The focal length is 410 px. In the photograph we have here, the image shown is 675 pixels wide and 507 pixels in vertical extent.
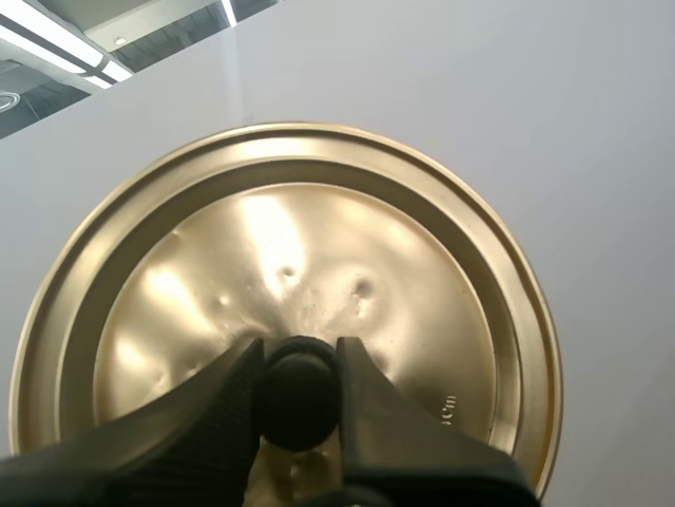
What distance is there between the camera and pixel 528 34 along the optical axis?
0.42 meters

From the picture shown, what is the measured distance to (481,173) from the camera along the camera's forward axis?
1.304 ft

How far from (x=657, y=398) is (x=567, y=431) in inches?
4.18

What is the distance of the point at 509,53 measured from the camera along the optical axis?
0.42 m

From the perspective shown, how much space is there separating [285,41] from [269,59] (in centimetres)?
2.6

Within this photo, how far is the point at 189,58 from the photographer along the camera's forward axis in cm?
41.1

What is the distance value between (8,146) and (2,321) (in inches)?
6.56

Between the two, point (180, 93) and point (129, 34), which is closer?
point (180, 93)

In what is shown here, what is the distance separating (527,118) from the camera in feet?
1.33

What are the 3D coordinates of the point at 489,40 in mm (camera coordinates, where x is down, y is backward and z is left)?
(-218, -419, -149)

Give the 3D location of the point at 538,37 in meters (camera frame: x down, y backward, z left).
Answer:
(-0.222, -0.420, -0.200)

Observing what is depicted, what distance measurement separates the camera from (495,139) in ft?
1.32

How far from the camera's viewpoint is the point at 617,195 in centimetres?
39.6

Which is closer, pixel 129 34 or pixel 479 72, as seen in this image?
pixel 479 72

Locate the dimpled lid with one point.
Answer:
(317, 243)

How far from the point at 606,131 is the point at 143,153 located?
455 mm

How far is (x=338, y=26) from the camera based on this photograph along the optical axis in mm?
419
